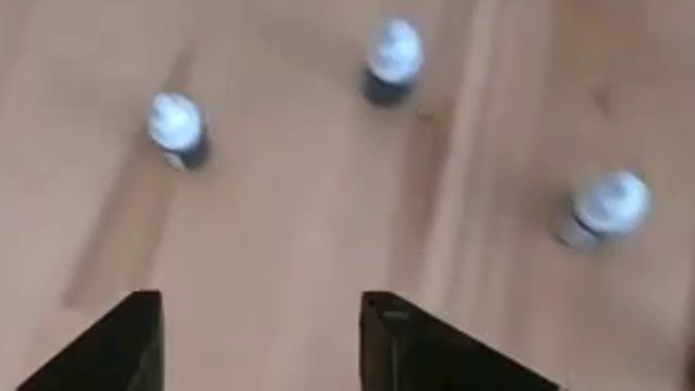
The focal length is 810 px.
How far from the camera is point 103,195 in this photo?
298 mm

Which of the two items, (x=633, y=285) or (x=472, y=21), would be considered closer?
(x=633, y=285)

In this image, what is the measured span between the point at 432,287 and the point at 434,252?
1.2 centimetres

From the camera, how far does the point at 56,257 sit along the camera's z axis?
292 millimetres

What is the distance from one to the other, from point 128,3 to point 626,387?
231 millimetres

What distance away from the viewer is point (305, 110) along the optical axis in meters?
0.309

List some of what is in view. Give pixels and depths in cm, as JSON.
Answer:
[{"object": "tiny bottles", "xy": [178, 128], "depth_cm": 27.2}]

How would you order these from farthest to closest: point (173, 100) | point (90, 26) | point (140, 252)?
point (90, 26)
point (140, 252)
point (173, 100)

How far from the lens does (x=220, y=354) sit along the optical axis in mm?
285

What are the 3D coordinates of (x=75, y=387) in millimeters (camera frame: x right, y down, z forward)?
(-25, 18, 73)

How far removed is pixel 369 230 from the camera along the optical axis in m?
0.299

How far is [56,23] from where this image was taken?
1.035 feet

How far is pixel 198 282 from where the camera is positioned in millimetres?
291

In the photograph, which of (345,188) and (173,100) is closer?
(173,100)

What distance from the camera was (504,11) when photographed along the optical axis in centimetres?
32.1

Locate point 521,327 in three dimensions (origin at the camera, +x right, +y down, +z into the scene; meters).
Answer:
(0.058, 0.045, 0.292)

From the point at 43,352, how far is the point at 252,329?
0.078 m

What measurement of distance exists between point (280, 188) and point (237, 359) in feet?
0.212
